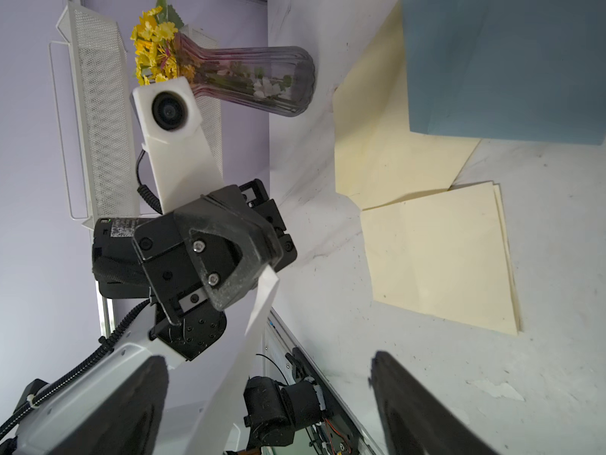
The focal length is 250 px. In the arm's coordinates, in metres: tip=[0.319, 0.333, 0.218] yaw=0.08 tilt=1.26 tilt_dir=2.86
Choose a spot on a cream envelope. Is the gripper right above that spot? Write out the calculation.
Cream envelope: at (438, 256)
Going straight down, the gripper lands at: (572, 297)
Error right in the picture ≈ -0.085 m
Error up in the picture ≈ 0.006 m
Picture right, in the arm's axes = (cos(yaw), sin(yaw)) = (cos(0.08), sin(0.08)) = (0.997, 0.080)
Picture up, in the arm's axes = (-sin(yaw), cos(yaw)) = (-0.080, 0.997)
Move = error right · picture right + error up · picture up = -0.085 · (0.997, 0.080) + 0.006 · (-0.080, 0.997) = (-0.085, -0.001) m
Goal = tip + move = (0.319, 0.333) + (-0.085, -0.001) = (0.234, 0.332) m
Distance to move = √((-0.085)² + (-0.001)²) = 0.085 m
Lined up (within 0.02 m)? 0.085 ≥ 0.02, so no
